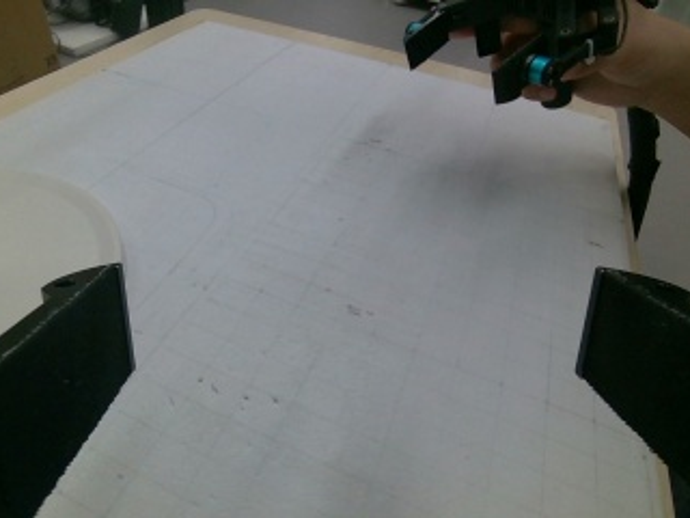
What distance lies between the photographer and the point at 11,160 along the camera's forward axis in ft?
1.106

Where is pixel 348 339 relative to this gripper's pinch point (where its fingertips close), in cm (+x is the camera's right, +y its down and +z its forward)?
(0.0, 3.9, 14.9)

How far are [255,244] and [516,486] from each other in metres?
0.199

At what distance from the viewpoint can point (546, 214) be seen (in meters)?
0.385

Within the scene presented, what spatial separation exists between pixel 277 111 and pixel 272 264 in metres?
0.221

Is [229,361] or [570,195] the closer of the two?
[229,361]

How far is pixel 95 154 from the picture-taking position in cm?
36.0

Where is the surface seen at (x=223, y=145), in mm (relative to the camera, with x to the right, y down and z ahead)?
(-106, -98, 397)

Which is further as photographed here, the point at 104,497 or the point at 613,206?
the point at 613,206

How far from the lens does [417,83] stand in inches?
21.95

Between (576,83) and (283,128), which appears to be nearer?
(576,83)

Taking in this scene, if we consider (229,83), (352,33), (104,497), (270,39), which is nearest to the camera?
(104,497)

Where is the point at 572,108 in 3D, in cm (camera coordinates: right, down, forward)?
(26.1, -17.3, 55.8)

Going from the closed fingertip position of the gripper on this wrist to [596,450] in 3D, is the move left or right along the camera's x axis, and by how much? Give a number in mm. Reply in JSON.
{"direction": "right", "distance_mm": 120}

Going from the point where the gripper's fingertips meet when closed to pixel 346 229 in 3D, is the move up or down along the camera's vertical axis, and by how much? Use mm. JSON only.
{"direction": "up", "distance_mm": 27}

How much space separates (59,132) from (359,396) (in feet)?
1.102

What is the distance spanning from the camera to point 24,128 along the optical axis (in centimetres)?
37.4

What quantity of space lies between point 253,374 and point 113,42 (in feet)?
7.816

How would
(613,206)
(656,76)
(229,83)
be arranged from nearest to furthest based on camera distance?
(656,76) → (613,206) → (229,83)

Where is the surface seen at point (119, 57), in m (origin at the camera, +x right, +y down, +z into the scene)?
(-0.256, -0.229, 0.508)

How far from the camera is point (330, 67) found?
558 mm

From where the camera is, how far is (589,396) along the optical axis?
10.17 inches

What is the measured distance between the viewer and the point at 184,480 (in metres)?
0.191

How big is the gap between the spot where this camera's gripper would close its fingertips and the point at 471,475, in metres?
0.147

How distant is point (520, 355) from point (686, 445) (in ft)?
0.670

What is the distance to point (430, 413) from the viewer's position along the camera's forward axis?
0.773 feet

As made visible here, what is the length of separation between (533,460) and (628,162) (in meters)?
0.371
